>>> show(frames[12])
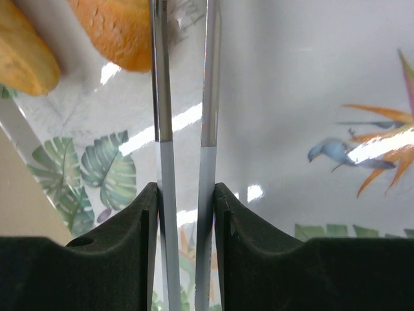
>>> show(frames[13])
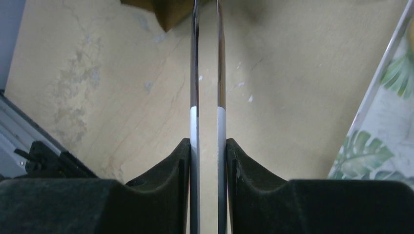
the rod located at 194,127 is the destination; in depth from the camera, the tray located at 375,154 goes closer
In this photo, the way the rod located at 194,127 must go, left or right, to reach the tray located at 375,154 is right.
